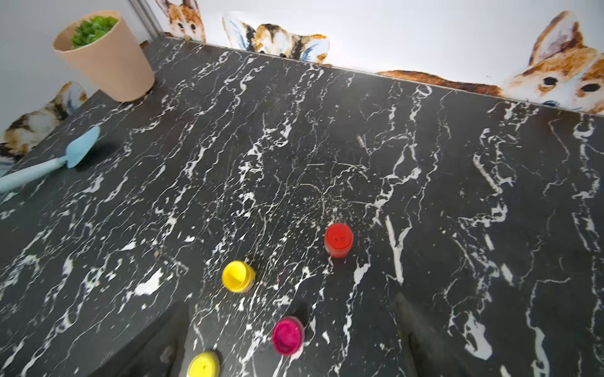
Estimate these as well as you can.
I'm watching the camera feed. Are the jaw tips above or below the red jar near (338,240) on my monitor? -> In the frame, the jaw tips are below the red jar near (338,240).
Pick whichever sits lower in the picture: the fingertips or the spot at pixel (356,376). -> In the picture, the spot at pixel (356,376) appears lower than the fingertips.
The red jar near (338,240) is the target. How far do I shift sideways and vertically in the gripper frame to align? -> Shift 5 centimeters right and 7 centimeters down.
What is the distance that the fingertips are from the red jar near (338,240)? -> 16 centimeters.
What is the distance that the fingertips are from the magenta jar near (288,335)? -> 15 centimeters.
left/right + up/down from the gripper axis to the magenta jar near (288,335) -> 1 centimeter to the left, 14 centimeters down.
